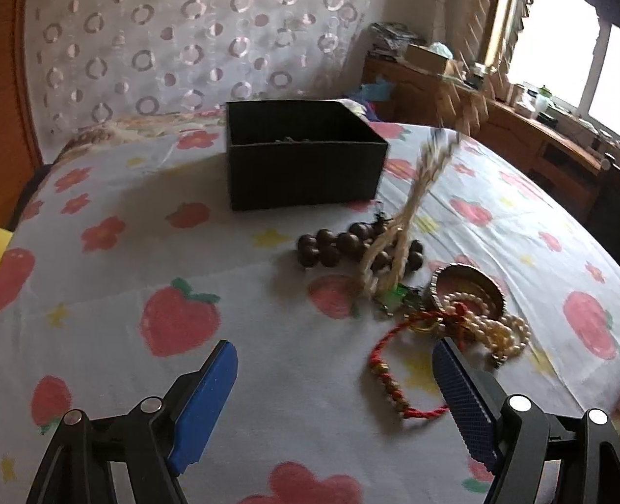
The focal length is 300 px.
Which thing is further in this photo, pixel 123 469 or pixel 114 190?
pixel 114 190

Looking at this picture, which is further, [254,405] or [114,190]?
[114,190]

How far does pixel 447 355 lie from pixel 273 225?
163mm

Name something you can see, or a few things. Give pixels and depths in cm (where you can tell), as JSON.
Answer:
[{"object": "black box", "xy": [305, 170], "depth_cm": 22.5}, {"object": "red cord bracelet", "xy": [386, 372]}, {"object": "brown bead bracelet", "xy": [336, 246]}, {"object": "round bangle", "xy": [471, 281]}, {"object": "bedsheet", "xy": [238, 303], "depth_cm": 17.1}]

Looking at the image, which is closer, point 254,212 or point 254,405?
point 254,405

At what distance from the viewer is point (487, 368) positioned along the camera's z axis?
0.480ft

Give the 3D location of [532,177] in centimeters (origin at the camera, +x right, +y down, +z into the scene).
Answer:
(100.2, -35.4, 107.2)

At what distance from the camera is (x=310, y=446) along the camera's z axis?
4.51 inches

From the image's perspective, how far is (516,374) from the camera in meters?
0.142

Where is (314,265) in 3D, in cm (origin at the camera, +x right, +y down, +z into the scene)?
(0.3, 0.8, 19.1)

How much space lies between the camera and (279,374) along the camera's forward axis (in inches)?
5.55

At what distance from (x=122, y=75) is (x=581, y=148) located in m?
2.614

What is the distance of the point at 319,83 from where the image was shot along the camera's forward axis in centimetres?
196.1

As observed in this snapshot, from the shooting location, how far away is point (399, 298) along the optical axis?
179mm

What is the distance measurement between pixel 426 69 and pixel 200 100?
1.471 metres

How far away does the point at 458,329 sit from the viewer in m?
0.157

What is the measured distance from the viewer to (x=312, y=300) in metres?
0.178
